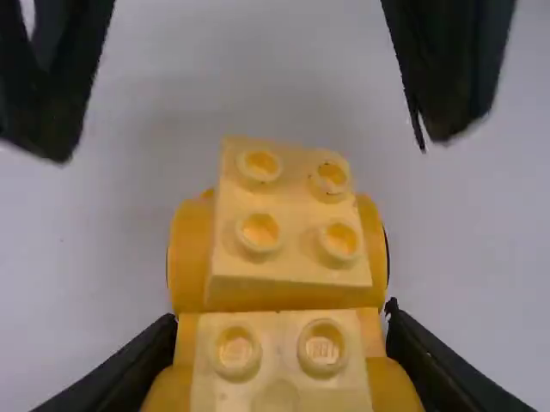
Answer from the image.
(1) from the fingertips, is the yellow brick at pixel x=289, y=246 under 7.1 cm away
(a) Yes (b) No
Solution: (a) Yes
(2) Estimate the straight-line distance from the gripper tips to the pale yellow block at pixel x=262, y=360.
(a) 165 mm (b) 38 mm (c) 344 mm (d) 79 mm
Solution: (b) 38 mm
